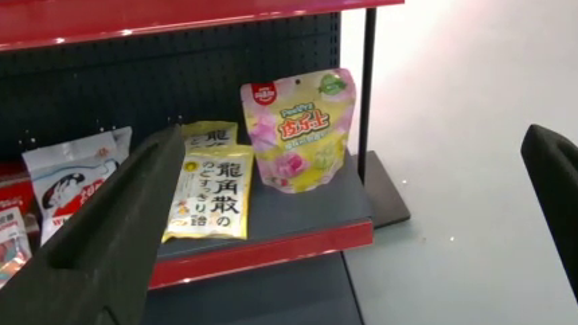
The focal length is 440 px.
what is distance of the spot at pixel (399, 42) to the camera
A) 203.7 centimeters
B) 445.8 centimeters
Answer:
A
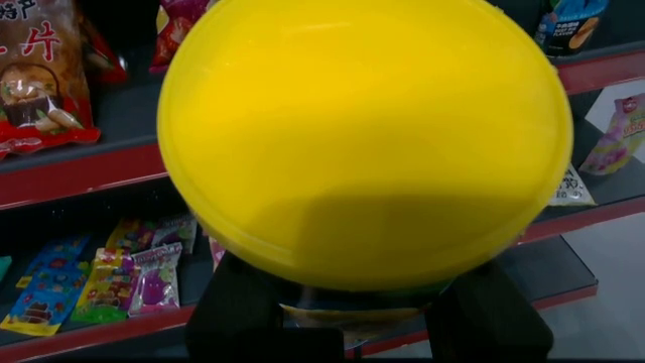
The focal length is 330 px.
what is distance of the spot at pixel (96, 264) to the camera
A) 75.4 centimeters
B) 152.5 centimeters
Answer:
A
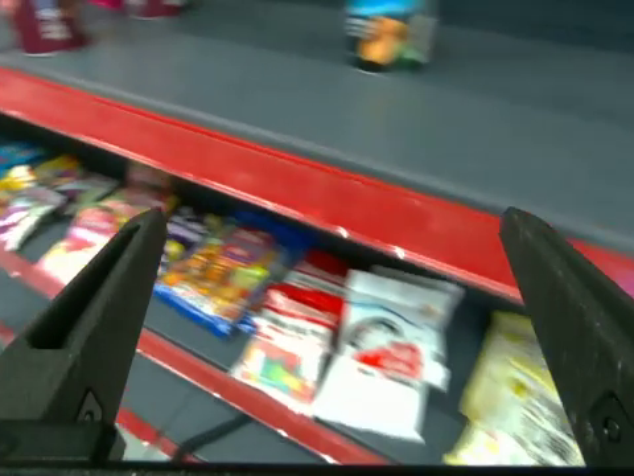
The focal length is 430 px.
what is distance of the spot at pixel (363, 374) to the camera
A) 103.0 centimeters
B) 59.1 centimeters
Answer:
B
